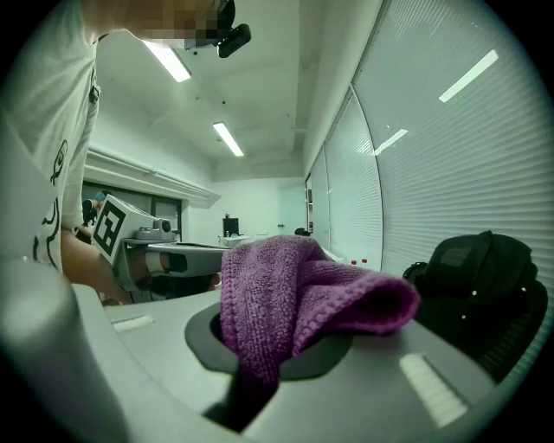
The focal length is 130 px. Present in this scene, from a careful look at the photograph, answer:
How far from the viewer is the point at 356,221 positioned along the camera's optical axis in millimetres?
1132

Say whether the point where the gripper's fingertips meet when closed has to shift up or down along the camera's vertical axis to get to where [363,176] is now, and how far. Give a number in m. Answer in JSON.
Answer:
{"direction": "up", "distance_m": 0.398}

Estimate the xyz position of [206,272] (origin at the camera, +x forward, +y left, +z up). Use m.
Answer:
(0.136, 0.078, -0.067)

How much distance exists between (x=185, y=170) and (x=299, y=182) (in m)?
3.379

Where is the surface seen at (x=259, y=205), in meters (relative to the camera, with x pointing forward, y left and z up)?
(4.180, 0.442, 0.343)

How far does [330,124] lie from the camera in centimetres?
146.1

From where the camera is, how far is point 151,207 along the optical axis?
8.210 feet

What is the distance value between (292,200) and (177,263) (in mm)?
4042

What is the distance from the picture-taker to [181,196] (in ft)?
10.580

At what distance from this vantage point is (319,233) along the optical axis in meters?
2.480

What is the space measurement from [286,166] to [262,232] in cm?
228.1

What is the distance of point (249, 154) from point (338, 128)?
11.520 feet

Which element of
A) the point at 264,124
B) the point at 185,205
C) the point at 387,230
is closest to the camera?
the point at 387,230

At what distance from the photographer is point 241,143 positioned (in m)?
3.510

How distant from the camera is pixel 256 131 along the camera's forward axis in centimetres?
302.3

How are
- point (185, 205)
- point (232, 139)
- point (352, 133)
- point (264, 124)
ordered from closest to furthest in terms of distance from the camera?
point (352, 133) < point (232, 139) < point (264, 124) < point (185, 205)

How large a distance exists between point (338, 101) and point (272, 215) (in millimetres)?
3373

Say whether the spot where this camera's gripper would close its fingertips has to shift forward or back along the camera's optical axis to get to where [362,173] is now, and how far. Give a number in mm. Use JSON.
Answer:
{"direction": "forward", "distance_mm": 869}

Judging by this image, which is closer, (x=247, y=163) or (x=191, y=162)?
(x=191, y=162)

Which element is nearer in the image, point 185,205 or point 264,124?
point 264,124

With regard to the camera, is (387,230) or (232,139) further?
(232,139)

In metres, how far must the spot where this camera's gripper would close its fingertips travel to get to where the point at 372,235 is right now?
1.095

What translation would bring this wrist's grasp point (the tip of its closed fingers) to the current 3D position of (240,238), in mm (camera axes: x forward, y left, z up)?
(3169, 833, -519)

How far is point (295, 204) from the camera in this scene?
4.049m

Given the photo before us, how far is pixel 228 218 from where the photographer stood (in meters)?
3.421

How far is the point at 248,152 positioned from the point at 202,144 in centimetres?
151.9

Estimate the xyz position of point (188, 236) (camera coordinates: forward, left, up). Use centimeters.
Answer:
(344.8, 249.5, -60.7)
